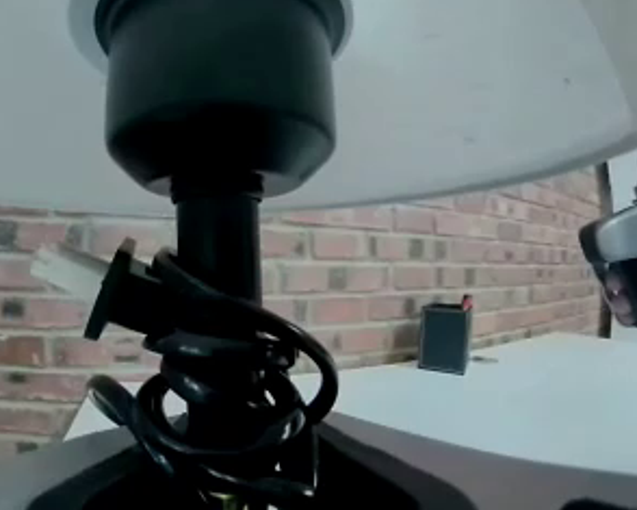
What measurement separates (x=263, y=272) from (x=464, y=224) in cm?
51.7

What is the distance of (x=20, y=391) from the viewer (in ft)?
1.138

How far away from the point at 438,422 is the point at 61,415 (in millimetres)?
556

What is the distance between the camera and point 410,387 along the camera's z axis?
54.1 cm

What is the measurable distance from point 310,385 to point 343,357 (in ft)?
0.366

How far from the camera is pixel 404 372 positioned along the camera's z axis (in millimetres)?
615

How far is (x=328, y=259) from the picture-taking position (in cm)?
60.5

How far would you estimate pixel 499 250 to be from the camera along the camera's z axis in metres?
0.862

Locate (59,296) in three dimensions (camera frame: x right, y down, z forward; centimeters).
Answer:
(-37.8, 6.4, 38.5)

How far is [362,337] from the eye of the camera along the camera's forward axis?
640mm

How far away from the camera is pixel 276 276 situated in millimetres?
555

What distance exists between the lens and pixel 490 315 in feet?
2.755

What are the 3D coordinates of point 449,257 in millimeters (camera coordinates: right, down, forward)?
(301, 5, 762)

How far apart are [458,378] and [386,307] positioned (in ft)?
0.622

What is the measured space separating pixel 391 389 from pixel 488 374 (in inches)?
8.44

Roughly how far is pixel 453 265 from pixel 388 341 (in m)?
0.245

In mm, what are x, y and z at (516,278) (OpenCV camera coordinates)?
(560, 66, 903)

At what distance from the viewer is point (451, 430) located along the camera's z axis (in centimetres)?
40.0
